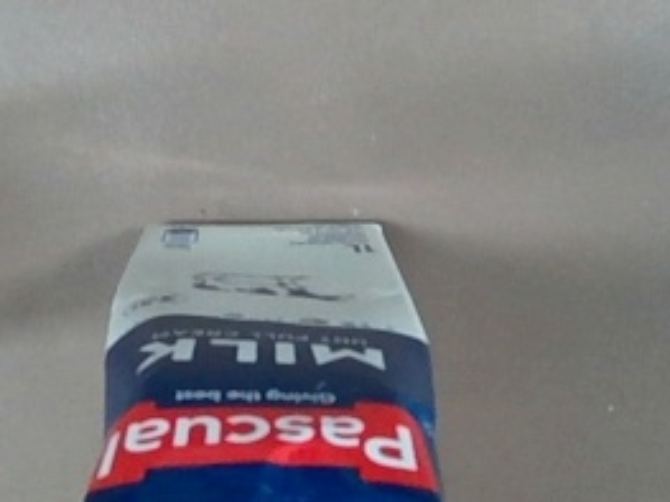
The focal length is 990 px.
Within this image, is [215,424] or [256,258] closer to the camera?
[215,424]

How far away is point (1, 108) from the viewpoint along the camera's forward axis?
315 mm

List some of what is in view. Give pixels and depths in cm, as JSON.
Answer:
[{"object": "milk", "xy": [266, 434], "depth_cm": 14.5}]

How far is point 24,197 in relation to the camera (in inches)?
12.57

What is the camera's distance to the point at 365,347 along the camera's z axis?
0.595 ft

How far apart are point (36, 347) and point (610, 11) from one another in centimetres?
21.5

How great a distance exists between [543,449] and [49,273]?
0.579 feet

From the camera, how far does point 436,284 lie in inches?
12.88

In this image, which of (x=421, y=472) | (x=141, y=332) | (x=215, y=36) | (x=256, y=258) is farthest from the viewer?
(x=215, y=36)

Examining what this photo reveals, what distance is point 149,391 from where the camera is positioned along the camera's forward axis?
6.24 inches

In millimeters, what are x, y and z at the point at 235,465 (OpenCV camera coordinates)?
(-14, 30, 137)

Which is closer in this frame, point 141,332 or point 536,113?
point 141,332

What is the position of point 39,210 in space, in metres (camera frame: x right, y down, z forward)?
(-0.096, -0.013, 0.320)

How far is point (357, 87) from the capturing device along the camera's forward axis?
31.8 cm

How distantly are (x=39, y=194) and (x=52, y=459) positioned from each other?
0.091 metres

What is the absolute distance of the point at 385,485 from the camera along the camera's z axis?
13.6 centimetres

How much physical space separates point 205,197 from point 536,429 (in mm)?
136

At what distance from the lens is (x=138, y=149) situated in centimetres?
31.8
